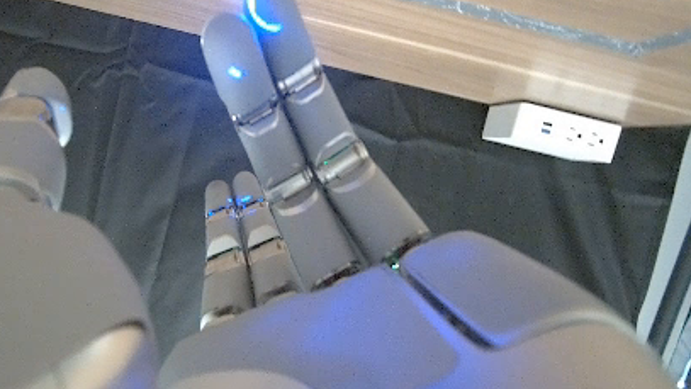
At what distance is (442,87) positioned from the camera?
0.526m

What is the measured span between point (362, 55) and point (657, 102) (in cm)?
28.3

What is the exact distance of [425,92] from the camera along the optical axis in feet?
1.849

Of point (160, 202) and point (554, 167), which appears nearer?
point (160, 202)

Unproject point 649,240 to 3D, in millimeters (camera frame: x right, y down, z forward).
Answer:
(393, 58, 600)

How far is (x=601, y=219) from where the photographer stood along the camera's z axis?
0.605 m

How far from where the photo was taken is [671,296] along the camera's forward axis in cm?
58.2

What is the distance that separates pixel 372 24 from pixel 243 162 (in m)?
0.247

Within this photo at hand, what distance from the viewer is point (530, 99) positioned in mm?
507

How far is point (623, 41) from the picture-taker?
0.308m

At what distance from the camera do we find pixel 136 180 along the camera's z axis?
18.82 inches

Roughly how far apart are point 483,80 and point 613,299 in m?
0.354

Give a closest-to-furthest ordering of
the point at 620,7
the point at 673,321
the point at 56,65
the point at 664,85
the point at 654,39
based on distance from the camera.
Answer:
1. the point at 620,7
2. the point at 654,39
3. the point at 664,85
4. the point at 56,65
5. the point at 673,321

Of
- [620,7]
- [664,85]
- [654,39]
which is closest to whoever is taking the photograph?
[620,7]

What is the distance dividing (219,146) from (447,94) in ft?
1.038

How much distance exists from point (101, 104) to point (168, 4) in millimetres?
181

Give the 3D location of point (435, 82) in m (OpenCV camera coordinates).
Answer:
(0.104, -0.126, 0.506)

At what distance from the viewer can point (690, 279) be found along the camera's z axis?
1.879ft

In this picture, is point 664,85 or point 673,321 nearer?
point 664,85

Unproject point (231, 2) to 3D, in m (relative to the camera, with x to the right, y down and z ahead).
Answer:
(-0.108, -0.165, 0.346)

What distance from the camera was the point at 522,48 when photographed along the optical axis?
0.351 meters

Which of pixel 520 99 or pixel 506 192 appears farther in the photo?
pixel 506 192

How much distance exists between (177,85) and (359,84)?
0.815ft
